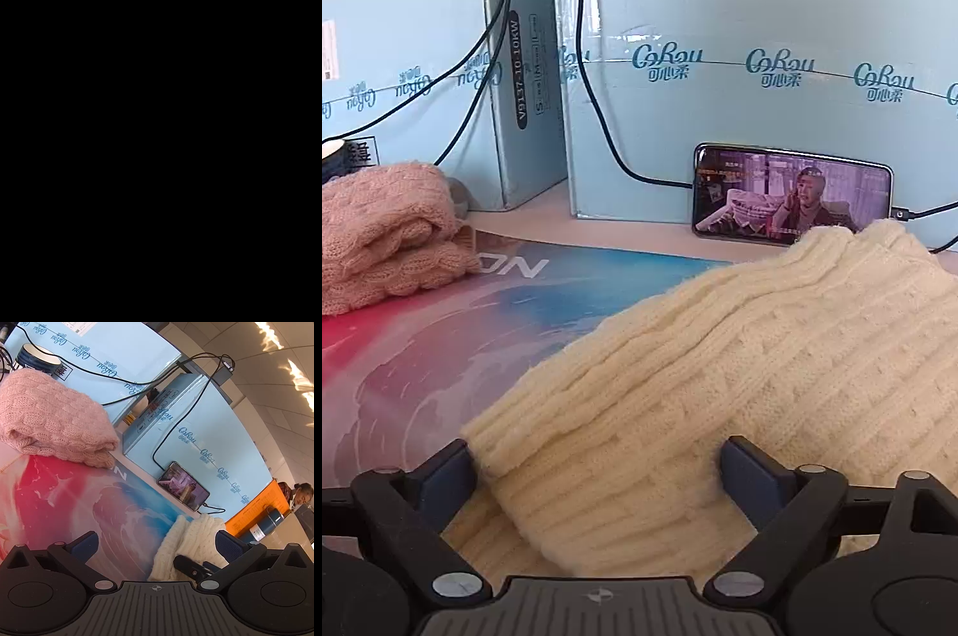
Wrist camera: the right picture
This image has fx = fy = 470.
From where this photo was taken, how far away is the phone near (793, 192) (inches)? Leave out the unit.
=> 14.0
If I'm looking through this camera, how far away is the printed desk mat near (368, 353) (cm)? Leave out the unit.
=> 24.3
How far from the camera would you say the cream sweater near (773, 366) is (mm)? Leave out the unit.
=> 149
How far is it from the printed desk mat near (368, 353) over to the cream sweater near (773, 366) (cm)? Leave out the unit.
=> 21.9
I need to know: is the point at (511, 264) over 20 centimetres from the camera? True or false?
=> true
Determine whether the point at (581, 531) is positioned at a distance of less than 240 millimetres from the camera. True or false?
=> true
